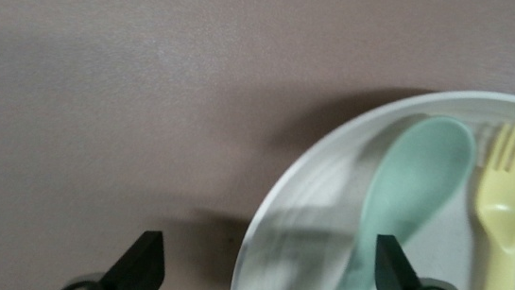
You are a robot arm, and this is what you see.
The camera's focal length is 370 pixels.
(1) Hit the handle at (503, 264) sideways toward the farthest side edge of the frame. Which way is that, left or right?
Solution: Left.
(2) Which half of the frame is the worse place to drop a tool that must not touch the handle, right or left?
Solution: Right.
